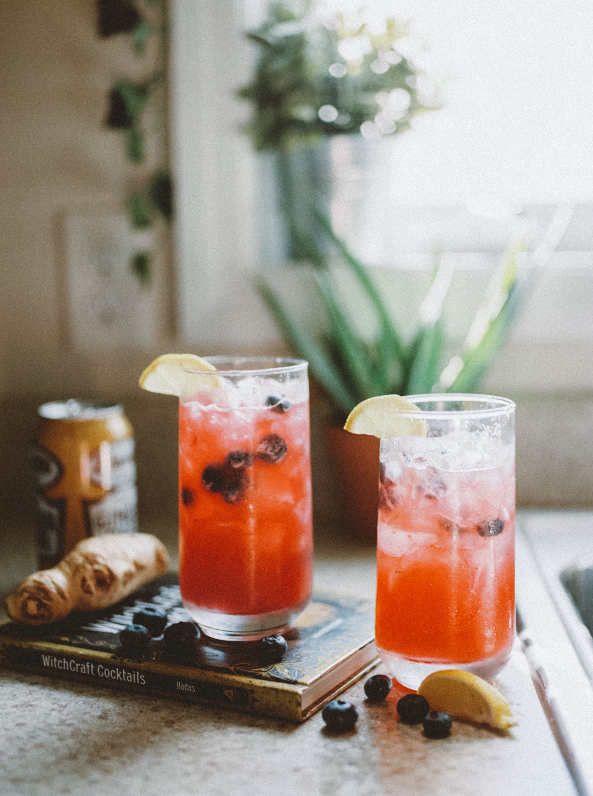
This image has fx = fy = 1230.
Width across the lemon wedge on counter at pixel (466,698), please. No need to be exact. Around 23 mm across.
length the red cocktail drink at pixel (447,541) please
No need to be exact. Roughly 150 mm at its longest.
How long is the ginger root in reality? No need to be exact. I'd say 101 mm.
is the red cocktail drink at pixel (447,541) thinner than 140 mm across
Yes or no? yes
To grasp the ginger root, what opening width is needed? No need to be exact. I'd estimate 39 mm.
